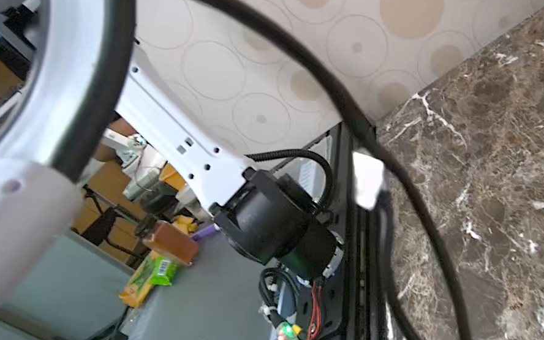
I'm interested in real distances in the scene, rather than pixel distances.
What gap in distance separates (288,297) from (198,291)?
243mm

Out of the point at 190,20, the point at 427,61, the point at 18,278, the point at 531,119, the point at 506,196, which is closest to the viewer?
the point at 18,278

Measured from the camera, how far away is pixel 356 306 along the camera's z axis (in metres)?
0.447

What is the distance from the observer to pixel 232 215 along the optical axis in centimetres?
44.6

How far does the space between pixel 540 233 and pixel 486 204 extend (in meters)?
0.071

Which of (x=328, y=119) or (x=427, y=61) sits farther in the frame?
(x=328, y=119)

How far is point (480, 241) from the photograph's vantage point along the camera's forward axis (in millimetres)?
364

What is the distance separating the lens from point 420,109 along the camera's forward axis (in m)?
0.586

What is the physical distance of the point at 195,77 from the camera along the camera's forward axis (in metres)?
0.772

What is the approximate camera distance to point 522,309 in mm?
294

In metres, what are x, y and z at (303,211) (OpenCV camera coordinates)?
(0.037, 0.041, 0.461)

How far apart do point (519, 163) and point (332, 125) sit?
1.396 ft

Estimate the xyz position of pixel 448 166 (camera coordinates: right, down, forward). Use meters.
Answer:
(0.211, -0.003, 0.465)

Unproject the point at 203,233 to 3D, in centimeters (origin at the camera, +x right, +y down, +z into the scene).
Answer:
(-11.8, 11.2, 86.9)

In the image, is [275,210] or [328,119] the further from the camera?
[328,119]

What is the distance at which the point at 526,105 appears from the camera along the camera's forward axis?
0.421 meters

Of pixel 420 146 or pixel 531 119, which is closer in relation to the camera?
pixel 531 119

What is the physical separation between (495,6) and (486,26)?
3.3 centimetres

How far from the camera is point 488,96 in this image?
19.01 inches

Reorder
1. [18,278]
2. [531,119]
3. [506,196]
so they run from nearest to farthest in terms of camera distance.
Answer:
[18,278]
[506,196]
[531,119]

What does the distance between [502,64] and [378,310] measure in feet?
1.151

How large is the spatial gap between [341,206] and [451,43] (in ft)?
1.067

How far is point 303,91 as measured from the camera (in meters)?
0.746
